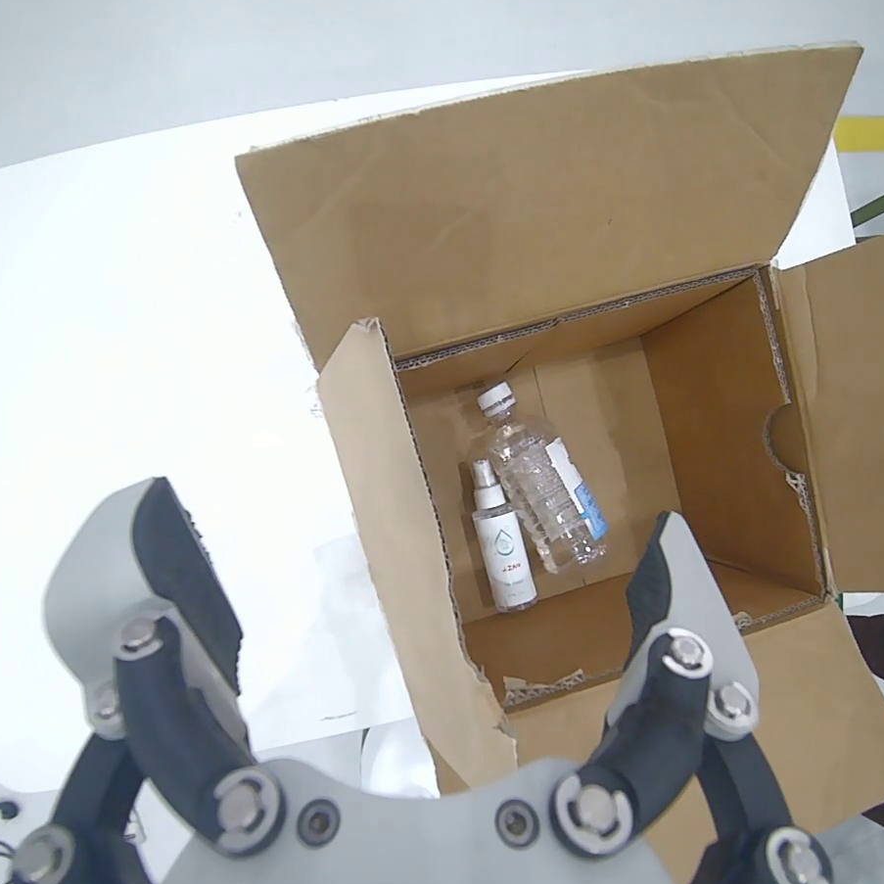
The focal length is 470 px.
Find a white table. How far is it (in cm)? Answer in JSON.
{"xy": [60, 361], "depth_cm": 41.5}
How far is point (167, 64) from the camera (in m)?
0.963
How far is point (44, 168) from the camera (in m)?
0.401
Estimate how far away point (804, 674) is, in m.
0.294
